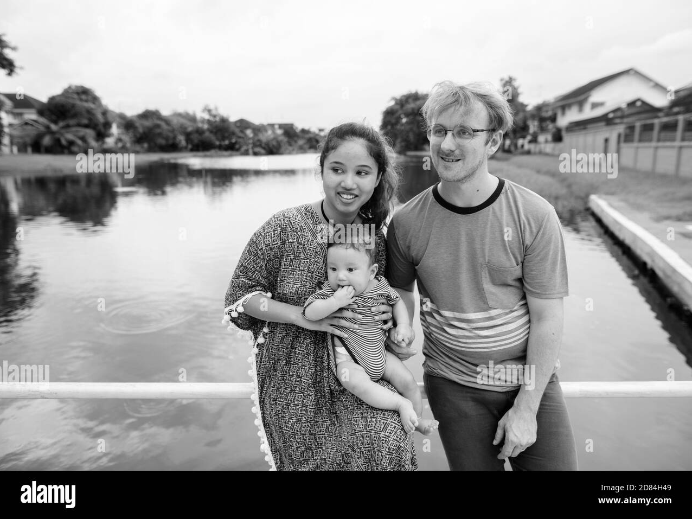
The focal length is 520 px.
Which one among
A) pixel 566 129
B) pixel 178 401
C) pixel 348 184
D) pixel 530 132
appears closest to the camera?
pixel 348 184

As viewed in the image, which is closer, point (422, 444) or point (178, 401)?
point (422, 444)

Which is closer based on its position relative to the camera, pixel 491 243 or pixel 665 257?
pixel 491 243

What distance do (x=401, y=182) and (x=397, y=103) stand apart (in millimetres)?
40030

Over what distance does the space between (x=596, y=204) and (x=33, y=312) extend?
54.6ft

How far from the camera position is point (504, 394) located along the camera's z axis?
178 centimetres

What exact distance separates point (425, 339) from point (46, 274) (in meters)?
15.9

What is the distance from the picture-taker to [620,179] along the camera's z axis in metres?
20.7

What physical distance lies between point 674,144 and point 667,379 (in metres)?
12.9

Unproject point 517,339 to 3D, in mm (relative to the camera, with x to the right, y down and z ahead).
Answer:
(581, 272, 1775)

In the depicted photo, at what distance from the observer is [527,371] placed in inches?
69.0

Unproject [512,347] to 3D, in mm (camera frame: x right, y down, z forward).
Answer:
(563, 297, 1770)

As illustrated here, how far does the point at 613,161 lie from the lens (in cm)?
2341

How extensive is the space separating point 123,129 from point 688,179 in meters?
67.0

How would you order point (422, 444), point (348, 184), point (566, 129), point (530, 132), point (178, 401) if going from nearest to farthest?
point (348, 184) → point (422, 444) → point (178, 401) → point (566, 129) → point (530, 132)

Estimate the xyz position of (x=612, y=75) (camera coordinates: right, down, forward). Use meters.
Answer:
(22.88, -15.78, 45.03)

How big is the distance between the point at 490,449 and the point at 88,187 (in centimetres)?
4465

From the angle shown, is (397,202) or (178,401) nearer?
(397,202)

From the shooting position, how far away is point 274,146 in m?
52.8

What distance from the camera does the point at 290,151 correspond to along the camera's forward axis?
127ft

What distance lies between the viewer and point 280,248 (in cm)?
175

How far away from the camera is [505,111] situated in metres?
1.72

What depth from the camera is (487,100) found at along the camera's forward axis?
171 cm
